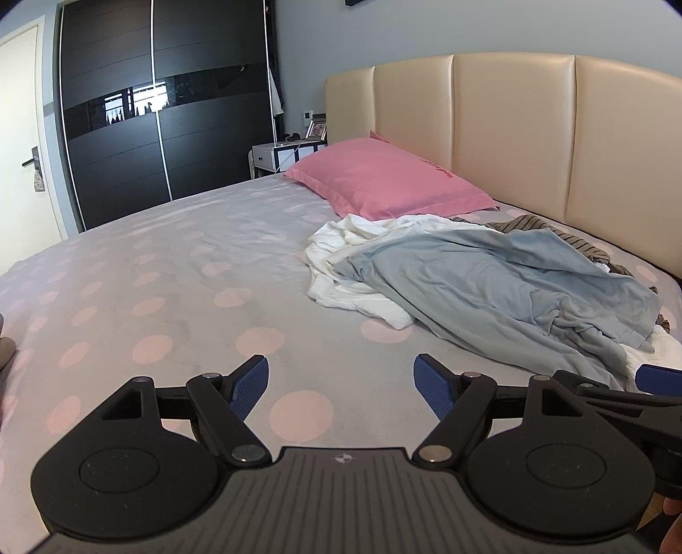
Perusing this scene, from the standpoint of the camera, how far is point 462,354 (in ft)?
1.342

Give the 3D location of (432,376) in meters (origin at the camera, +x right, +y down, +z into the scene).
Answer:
(0.037, 0.038, 0.123)

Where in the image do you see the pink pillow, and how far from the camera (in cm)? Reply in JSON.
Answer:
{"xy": [384, 179], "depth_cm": 94.0}

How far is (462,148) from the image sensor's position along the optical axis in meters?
1.071

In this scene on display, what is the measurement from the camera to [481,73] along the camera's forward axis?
859 mm

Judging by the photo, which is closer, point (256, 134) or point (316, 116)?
point (316, 116)

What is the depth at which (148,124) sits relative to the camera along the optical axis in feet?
6.163

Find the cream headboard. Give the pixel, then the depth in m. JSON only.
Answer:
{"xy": [512, 128], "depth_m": 0.860}

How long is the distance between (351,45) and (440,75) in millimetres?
803

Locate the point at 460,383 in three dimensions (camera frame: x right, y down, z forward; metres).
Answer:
(0.041, 0.035, 0.104)

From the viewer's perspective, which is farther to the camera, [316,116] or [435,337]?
[316,116]

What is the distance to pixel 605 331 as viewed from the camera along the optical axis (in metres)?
0.330

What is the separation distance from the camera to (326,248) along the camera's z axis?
0.655 m

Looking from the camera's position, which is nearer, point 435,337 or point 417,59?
point 435,337

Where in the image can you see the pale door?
(24, 141)

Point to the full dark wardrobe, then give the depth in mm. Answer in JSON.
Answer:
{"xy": [171, 107], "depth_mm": 1922}

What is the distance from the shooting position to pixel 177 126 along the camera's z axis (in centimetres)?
201.9

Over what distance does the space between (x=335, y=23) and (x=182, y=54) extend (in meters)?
1.247

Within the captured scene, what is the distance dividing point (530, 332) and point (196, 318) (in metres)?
0.537

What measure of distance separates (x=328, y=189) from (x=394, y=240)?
0.599 metres

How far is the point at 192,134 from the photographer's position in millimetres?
2111
